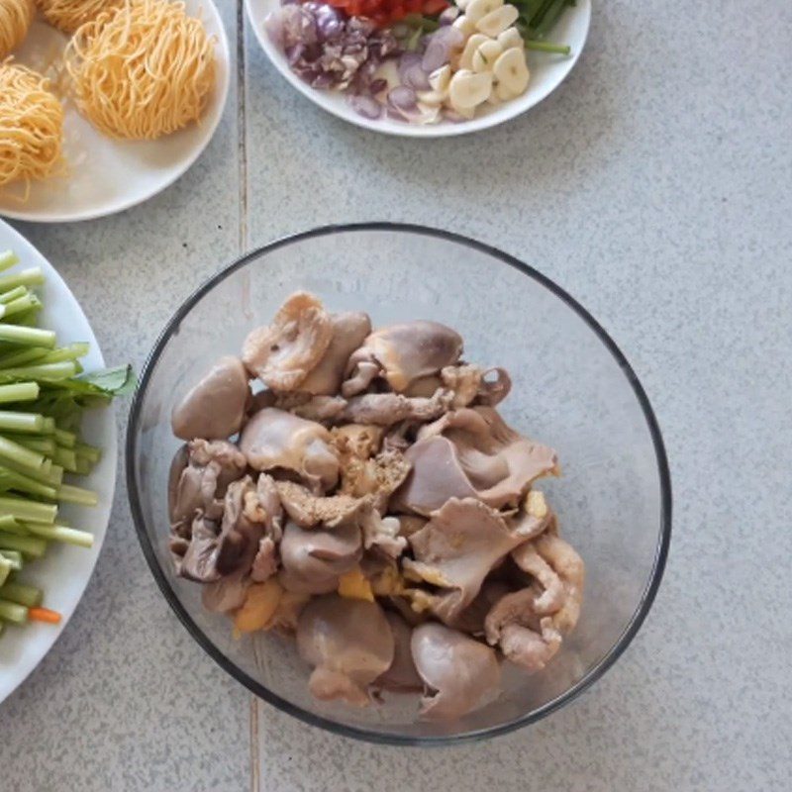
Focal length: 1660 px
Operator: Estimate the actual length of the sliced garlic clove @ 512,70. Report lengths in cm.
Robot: Roughly 2.1 cm at its longest.
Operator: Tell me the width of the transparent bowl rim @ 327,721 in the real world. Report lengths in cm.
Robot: 22.5 cm wide.
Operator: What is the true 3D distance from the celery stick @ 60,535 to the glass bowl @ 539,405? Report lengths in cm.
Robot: Roughly 21.3 cm.
